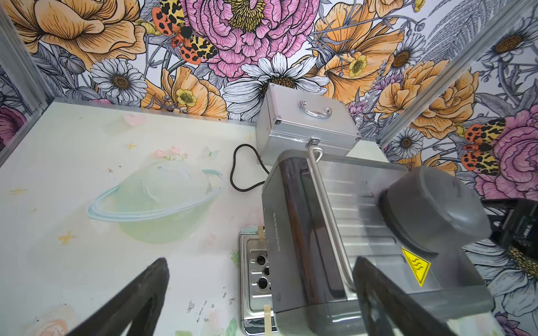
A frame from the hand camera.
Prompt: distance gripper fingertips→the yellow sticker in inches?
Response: About 7.2 inches

